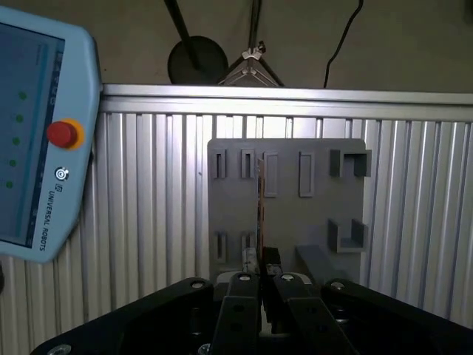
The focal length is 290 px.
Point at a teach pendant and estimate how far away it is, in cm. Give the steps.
Location: (37, 133)
Edges: (50, 19), (50, 260)
Span in the image = 260 - 19 = 241 px
True span: about 29.1 cm
Depth = focal length * true span / span in the image = 290 * 29.1 / 241 = 35.0 cm
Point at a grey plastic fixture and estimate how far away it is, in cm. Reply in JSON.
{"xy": [288, 222], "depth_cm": 39.1}
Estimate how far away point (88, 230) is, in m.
0.399
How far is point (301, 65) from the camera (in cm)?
112.6
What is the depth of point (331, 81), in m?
1.133
